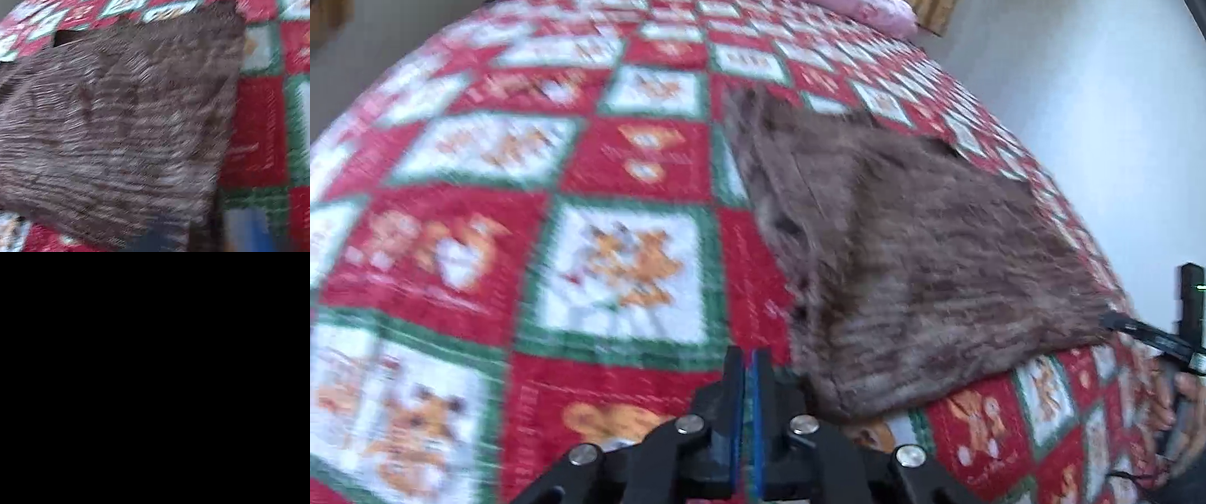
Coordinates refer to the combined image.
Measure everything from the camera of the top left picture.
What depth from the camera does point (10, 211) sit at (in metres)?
0.212

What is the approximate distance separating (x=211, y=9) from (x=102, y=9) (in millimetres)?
239

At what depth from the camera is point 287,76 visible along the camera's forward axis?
189 mm

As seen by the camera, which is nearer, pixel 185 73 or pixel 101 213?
pixel 101 213

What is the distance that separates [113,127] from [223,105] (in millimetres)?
88

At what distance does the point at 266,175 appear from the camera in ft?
0.466

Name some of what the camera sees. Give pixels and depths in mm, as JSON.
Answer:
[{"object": "brown knit garment", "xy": [116, 124], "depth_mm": 211}]

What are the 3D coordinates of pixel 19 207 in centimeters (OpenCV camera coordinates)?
(-11.8, 6.5, 20.1)

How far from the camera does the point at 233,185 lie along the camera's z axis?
0.146 metres

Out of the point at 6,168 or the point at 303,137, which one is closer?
the point at 303,137

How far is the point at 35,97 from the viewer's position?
11.66 inches

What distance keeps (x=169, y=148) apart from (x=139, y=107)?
0.053 m

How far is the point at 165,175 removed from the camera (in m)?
0.157

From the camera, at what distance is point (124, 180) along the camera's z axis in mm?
168

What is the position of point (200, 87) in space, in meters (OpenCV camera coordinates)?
(0.032, -0.028, 0.191)

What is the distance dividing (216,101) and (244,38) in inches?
3.27

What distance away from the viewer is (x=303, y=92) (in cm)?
17.3

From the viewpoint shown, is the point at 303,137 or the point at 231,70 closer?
the point at 303,137
